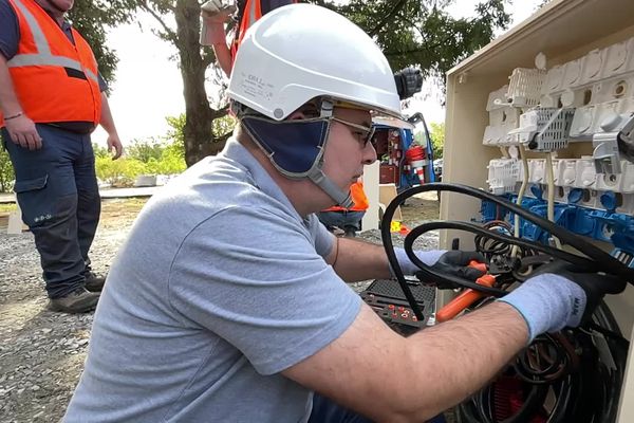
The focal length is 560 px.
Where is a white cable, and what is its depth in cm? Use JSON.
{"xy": [521, 196], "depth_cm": 116.8}
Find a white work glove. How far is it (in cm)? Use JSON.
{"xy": [560, 297], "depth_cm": 79.2}
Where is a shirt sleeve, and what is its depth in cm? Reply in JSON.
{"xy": [260, 288], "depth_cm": 69.4}
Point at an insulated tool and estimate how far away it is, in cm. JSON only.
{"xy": [466, 295], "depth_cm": 93.5}
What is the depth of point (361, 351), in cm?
69.2
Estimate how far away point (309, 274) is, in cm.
71.0
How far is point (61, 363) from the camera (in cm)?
156.7
